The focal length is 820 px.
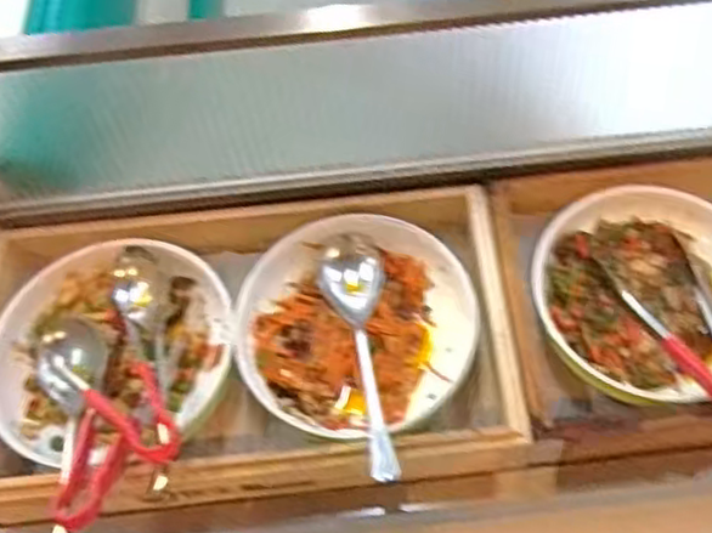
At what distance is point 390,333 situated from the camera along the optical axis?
904mm

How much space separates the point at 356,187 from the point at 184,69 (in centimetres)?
26.8

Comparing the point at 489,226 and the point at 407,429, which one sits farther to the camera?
the point at 489,226

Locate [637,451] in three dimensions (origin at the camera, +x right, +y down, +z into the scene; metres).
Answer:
(0.270, 0.176, 0.792)

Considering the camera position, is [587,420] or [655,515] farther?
[655,515]

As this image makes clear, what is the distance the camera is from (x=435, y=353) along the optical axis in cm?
87.8

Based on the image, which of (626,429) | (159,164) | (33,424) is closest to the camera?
(626,429)

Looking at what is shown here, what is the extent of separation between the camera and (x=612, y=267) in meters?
0.91

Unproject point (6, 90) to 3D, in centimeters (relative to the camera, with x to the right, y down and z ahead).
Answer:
(-36.8, -18.7, 87.9)

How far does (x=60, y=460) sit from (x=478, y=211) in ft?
1.62

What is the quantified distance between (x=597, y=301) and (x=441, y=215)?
0.643 feet

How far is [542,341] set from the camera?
0.86m

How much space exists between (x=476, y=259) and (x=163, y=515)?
1.346 ft

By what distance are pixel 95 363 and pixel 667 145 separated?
2.214 feet

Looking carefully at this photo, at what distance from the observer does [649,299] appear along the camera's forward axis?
894 mm

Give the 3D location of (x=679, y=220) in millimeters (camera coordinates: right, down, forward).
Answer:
(370, -52, 915)

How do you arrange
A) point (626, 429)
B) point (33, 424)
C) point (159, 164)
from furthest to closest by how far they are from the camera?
point (159, 164) > point (33, 424) > point (626, 429)

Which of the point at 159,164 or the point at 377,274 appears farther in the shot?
the point at 159,164

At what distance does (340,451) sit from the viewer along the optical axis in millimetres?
832

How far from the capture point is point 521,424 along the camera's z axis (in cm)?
79.1

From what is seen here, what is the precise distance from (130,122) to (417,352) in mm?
453

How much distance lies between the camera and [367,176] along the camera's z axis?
0.97 m

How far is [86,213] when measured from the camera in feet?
3.18
